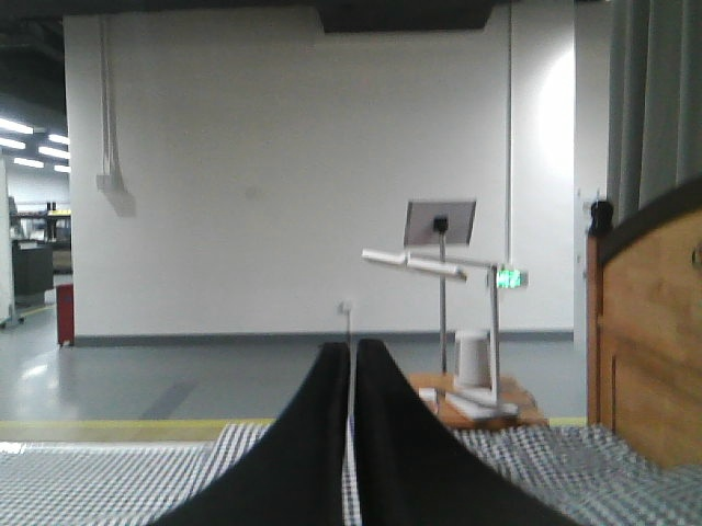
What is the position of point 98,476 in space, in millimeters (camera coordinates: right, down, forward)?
(-601, 541, 1283)

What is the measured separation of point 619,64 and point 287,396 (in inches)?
64.76

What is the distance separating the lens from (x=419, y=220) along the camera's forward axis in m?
2.169

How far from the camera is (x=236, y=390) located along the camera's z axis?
11.608 ft

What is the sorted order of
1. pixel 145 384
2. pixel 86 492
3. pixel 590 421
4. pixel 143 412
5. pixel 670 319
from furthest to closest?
pixel 145 384 → pixel 143 412 → pixel 590 421 → pixel 86 492 → pixel 670 319

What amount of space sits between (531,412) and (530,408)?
1.45 inches

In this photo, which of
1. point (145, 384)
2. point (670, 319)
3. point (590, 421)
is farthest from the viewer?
point (145, 384)

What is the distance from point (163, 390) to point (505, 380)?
2.480m

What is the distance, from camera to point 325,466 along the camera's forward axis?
0.063 m

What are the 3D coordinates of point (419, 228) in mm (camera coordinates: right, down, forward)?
(267, -72, 2200)

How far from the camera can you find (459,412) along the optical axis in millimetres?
1632

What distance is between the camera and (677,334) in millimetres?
1068

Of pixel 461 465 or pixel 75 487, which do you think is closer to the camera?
pixel 461 465

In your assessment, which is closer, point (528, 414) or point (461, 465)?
point (461, 465)

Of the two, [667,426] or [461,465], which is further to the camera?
[667,426]

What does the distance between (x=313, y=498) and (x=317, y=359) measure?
0.124 ft

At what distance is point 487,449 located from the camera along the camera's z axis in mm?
1298

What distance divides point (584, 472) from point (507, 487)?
4.278 feet

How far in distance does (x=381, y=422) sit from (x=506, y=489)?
2.1cm

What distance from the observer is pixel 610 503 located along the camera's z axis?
33.46 inches

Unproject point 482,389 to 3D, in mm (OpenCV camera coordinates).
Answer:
(426, 478, 1812)

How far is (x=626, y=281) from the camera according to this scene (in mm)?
1260

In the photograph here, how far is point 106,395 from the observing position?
3.552m
